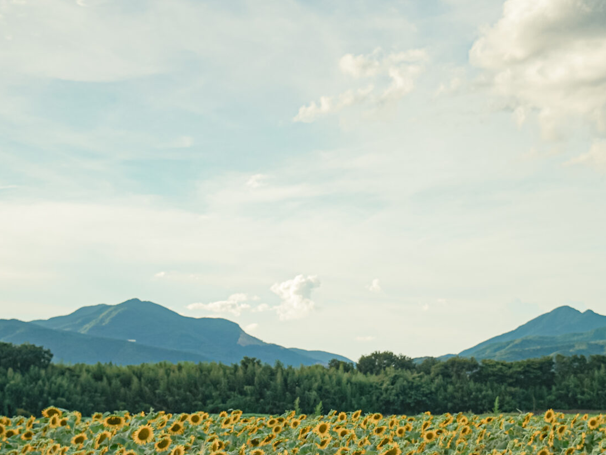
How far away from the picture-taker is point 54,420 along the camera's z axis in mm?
11947

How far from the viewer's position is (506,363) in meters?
23.6

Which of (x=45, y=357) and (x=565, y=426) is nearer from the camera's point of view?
(x=565, y=426)

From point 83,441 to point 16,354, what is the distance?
14488 millimetres

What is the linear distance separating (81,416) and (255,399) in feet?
22.2

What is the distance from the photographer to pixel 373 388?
21432 millimetres

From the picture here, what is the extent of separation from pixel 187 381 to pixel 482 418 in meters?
10.4

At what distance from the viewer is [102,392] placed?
813 inches

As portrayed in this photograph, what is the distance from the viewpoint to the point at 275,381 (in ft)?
71.2

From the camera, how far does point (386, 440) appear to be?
34.0 feet

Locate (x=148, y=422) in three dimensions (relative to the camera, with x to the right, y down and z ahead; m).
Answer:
(-2.12, 2.71, 11.56)

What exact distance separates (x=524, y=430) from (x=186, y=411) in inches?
450

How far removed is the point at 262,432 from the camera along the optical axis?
34.4 ft

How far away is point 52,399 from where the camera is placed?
2022cm

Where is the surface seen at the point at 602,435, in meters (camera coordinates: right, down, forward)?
(3.77, 2.63, 10.08)

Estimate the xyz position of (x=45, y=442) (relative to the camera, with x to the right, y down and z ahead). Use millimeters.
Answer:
(-3150, 2660, 10355)

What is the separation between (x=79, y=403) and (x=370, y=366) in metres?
9.00

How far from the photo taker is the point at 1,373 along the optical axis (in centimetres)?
2130

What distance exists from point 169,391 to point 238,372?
2068 mm
